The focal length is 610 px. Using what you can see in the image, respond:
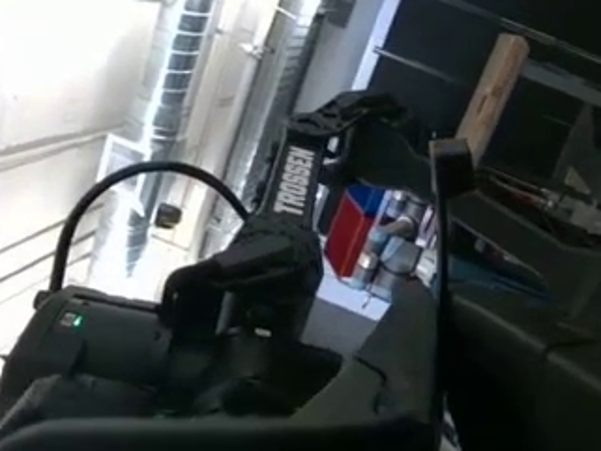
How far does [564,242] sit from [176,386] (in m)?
0.329

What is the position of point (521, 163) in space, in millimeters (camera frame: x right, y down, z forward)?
(1163, -323, 3050)

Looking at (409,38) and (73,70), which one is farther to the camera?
(409,38)

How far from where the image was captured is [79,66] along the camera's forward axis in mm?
3539

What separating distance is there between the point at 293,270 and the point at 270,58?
4562mm

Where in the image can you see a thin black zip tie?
[437,247]

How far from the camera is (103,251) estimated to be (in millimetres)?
4317

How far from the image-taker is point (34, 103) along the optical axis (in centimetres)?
336.1

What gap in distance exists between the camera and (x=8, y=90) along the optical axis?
303.5 cm

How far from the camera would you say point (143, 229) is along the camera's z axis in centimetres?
448.4

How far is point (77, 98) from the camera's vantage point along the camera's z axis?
11.962 feet

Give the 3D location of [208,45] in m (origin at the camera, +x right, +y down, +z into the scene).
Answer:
(-0.578, -1.162, 3.956)

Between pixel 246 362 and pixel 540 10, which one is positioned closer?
pixel 246 362

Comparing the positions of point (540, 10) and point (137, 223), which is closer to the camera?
point (540, 10)

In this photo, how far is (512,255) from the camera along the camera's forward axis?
0.494 m

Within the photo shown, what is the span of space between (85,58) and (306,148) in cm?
341.3

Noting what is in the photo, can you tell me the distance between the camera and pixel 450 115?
4174mm

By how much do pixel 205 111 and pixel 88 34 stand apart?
1.241m
